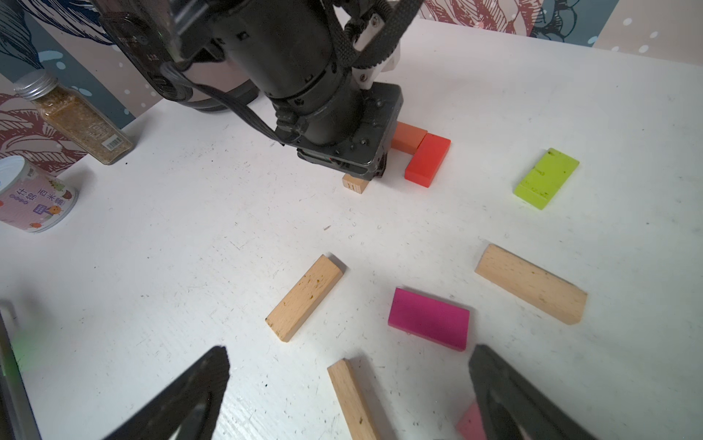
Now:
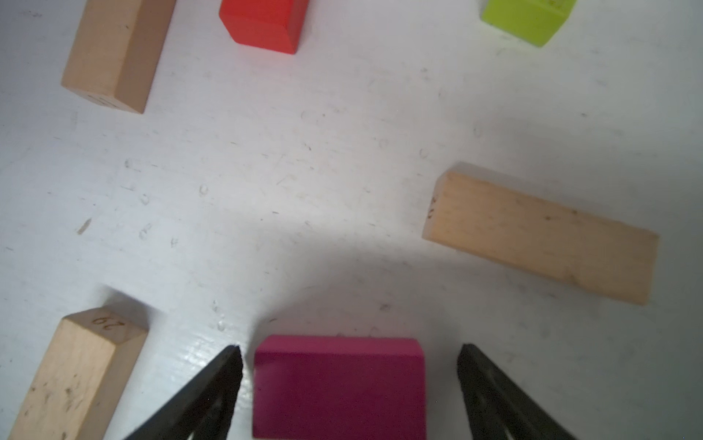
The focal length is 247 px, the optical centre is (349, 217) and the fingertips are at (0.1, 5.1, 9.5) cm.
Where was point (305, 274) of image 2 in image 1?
[417, 272]
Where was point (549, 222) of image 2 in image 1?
[533, 274]
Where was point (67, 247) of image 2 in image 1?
[318, 233]
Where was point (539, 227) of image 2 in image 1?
[528, 275]
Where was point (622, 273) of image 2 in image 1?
[567, 304]
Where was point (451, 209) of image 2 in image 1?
[489, 257]
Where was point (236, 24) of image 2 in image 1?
[408, 173]
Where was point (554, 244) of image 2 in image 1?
[535, 283]
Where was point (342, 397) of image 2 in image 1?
[430, 318]
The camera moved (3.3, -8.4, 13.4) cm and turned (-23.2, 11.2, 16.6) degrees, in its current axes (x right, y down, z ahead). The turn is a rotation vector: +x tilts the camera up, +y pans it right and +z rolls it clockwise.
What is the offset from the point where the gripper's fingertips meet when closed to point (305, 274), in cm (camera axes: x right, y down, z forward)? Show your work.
In image 1: (417, 272)
Lens distortion: small
Without the rotation = (417, 272) rotated by (23.2, -11.2, -16.6) degrees = (365, 157)
Shift in y = 157 - 274 = -117 px
Pixels from centre = 157 - 217 = -60 px
Depth = (focal length * move down - pixels from centre * move ahead) / shift = (247 * (-8.4) - (-60) * 13.4) / (-117) = (-2074.8 - (-804)) / (-117) = -1270.8 / (-117) = 10.9 cm
Right of the camera ≈ -1.9 cm
Down from the camera ≈ 2.3 cm
From the fingertips = (right, down, depth) - fingertips = (-1.9, 2.3, 10.9) - (0.1, 5.1, 9.5) = (-2.0, -2.8, 1.4) cm
Between the fingers? no
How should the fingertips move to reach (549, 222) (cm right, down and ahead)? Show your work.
In image 1: (533, 274)
Lens distortion: small, but non-square pixels can throw off triangulation
Depth by eye ≈ 8.7 cm
Right of the camera = (x - centre x) * depth / focal length = (549 - 349) * 8.7 / 247 = 7.0 cm
Down from the camera = (y - centre y) * depth / focal length = (222 - 217) * 8.7 / 247 = 0.2 cm
From the fingertips = (right, down, depth) - fingertips = (7.0, 0.2, 8.7) - (0.1, 5.1, 9.5) = (6.9, -4.9, -0.8) cm
Between the fingers? no
